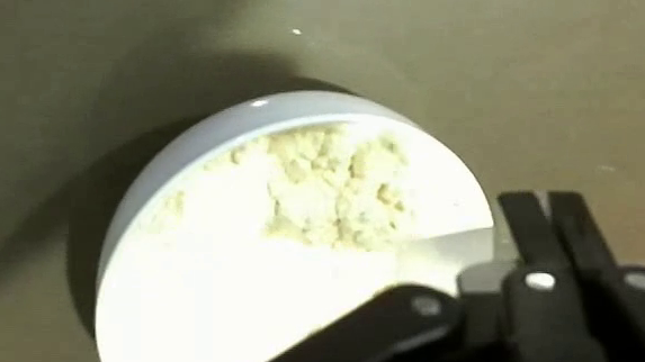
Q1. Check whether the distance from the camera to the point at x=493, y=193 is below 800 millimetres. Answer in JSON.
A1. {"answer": true}

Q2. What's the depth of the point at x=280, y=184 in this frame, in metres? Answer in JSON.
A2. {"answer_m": 0.317}

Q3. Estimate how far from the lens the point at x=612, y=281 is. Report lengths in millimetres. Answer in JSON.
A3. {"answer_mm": 126}

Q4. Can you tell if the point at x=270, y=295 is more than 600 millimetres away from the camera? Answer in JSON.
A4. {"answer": false}

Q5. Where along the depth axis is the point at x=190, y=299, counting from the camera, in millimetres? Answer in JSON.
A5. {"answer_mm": 320}

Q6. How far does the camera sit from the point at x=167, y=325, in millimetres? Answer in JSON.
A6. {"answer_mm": 321}

